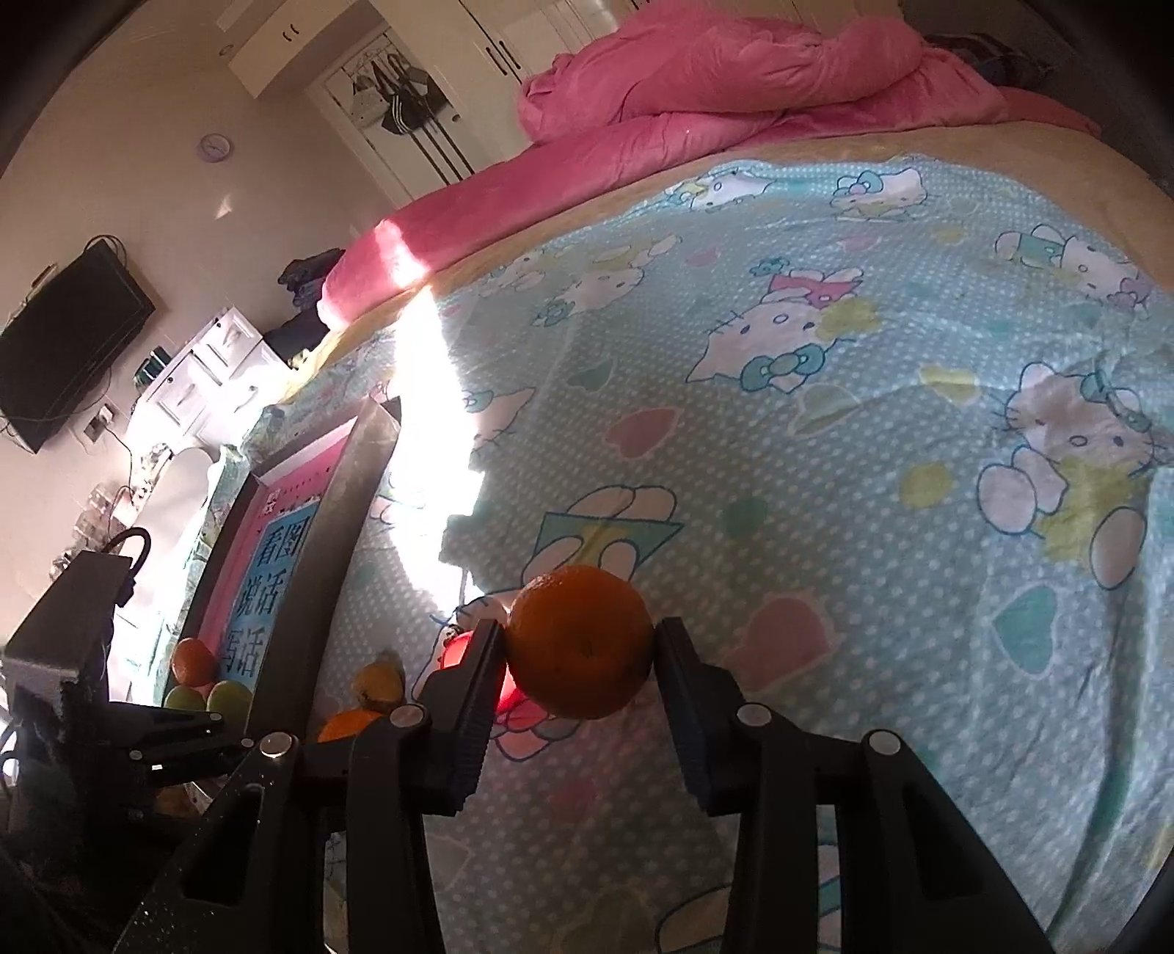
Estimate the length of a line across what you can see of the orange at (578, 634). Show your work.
True size ≈ 4.0 cm
Edges: (578, 564), (578, 719)
Size in the image = 719 − 564 = 155 px
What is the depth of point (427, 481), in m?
0.267
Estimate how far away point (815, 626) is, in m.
0.114
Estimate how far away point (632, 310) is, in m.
0.276
